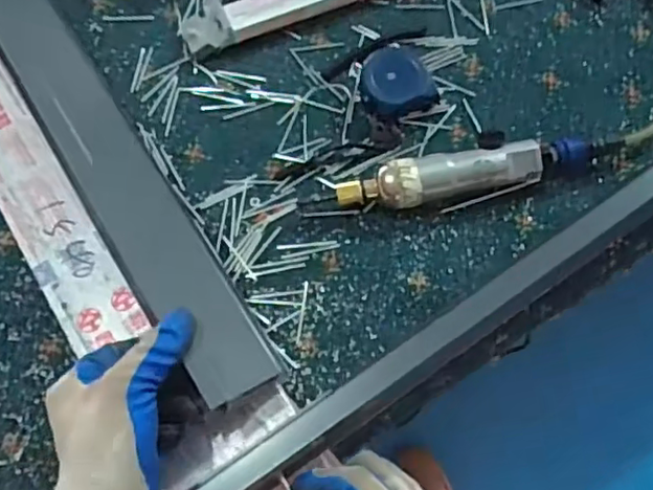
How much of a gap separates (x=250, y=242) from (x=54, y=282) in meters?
0.16

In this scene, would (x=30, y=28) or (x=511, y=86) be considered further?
(x=511, y=86)

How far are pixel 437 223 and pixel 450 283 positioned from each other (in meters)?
0.06

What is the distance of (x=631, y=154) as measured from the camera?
589mm

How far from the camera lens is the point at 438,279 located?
1.823 feet

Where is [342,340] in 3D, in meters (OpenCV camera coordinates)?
(0.014, 0.080, 0.538)

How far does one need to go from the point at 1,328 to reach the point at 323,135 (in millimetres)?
328

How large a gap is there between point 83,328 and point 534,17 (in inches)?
20.20

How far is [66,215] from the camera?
1.755 ft

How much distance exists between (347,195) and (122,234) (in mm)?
190

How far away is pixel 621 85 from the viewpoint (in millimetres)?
611

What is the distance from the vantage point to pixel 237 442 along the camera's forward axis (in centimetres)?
46.5

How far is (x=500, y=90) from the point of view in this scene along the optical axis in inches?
24.24

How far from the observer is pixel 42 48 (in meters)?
0.55

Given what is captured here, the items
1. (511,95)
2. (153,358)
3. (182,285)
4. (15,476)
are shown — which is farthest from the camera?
(511,95)

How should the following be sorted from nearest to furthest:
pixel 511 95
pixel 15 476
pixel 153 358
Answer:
1. pixel 153 358
2. pixel 15 476
3. pixel 511 95

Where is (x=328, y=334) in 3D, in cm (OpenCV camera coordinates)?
(0.1, 7.5, 54.1)

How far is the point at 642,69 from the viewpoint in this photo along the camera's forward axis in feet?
2.02

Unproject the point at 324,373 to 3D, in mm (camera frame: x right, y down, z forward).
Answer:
(-1, 105, 530)

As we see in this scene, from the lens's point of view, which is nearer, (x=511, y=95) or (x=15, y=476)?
(x=15, y=476)

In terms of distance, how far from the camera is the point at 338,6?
651 millimetres

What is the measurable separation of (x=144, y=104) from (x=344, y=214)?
0.22 metres

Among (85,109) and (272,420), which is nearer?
(272,420)
